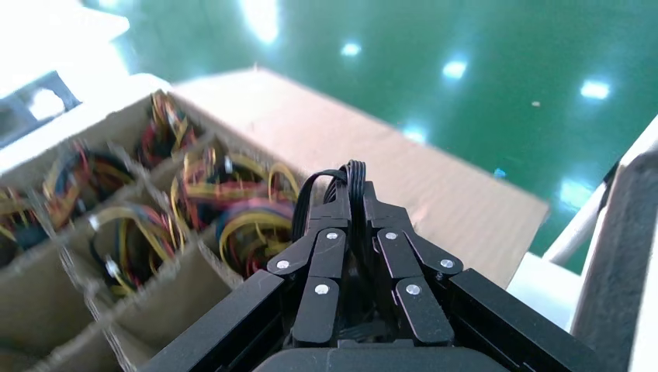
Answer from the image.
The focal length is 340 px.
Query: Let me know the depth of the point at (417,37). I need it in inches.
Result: Approximately 90.4 in.
